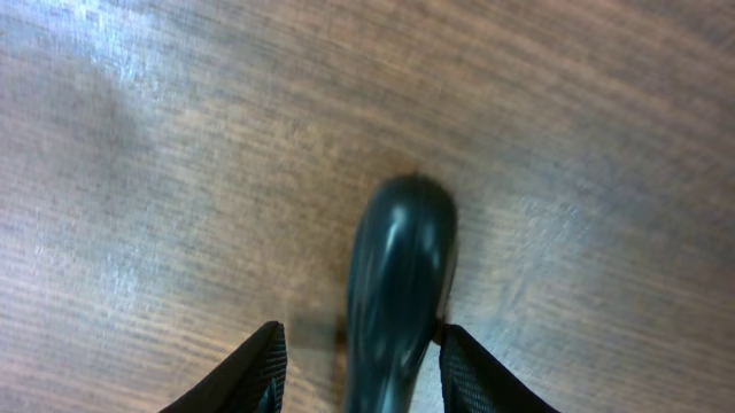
Q1. From where this photo was taken, how far away is the spot at column 673, row 139? (in cm)
A1. 8.6 cm

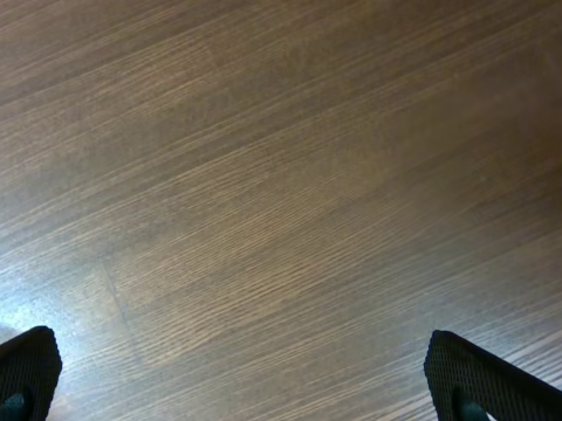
Q2. From where this photo was taken, how far away is the spot at column 66, row 211? (in cm)
A2. 31.8 cm

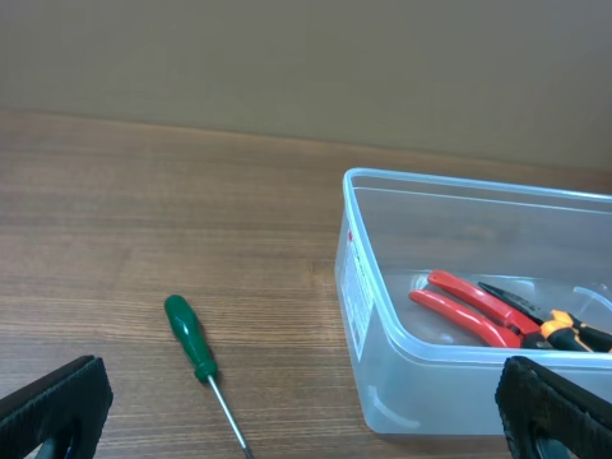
Q3. From where this photo was taken, how far away is the spot at column 429, row 395? (in cm)
A3. 22.7 cm

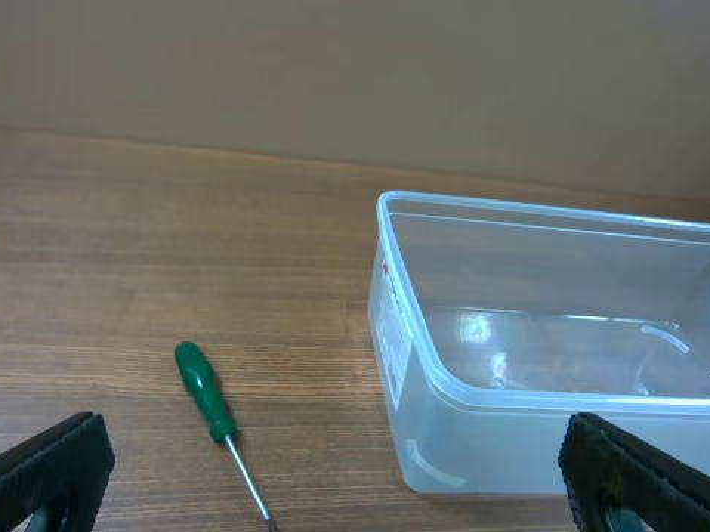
Q4. From where this photo was taken, how far away is the spot at column 281, row 328? (in cm)
A4. 34.9 cm

